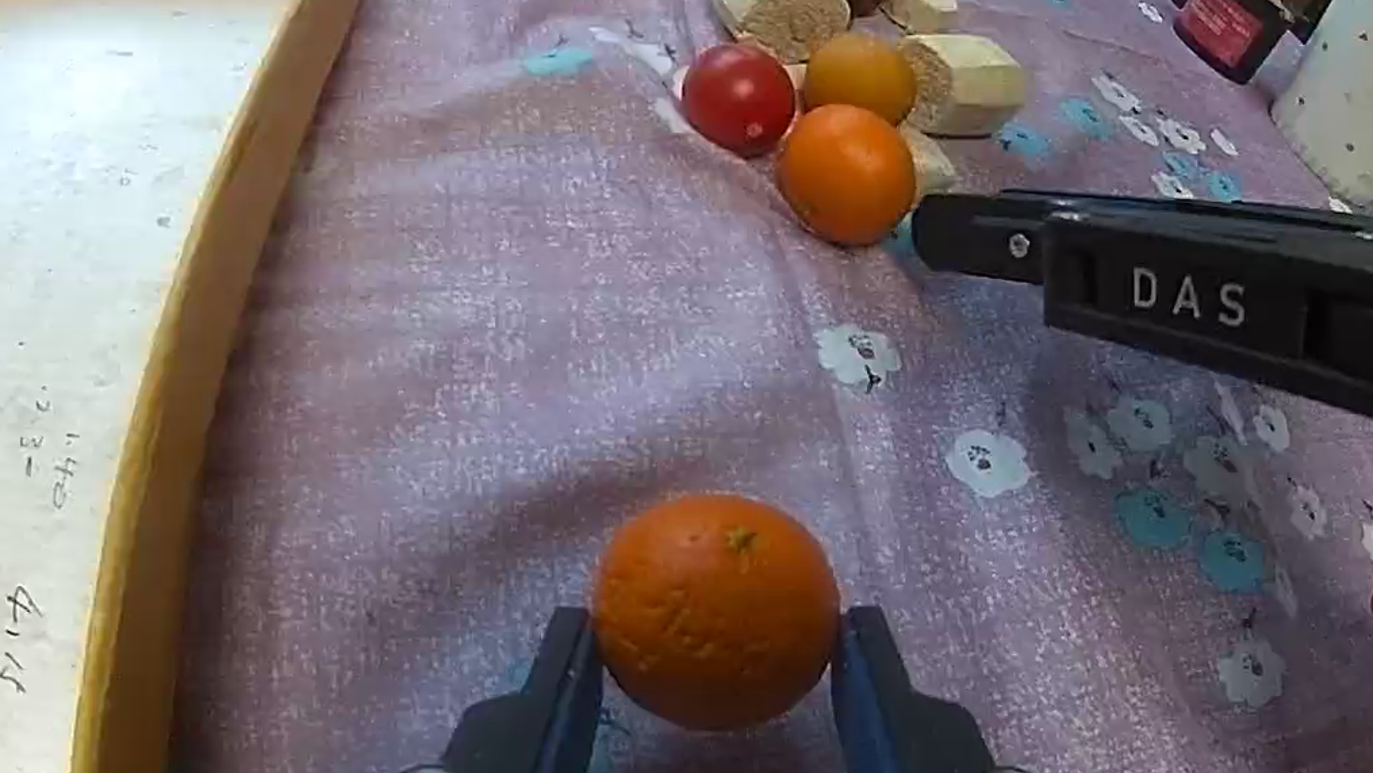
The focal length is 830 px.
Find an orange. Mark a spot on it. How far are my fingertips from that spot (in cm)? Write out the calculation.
Where the fingertips would meet: pixel (710, 631), depth ≈ 13.1 cm
Orange: pixel (713, 604), depth ≈ 10.4 cm
Ahead = object depth - fingertip depth = 10.4 - 13.1 = -2.7 cm
Right of the fingertips ≈ 0.0 cm
Down from the fingertips ≈ -1.1 cm
Straight-line distance = √(ahead² + right² + down²) = √((-2.7)² + 0.0² + (-1.1)²) = 2.9 cm
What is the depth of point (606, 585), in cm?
11.2
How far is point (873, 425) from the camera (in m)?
0.179
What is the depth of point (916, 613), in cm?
15.7
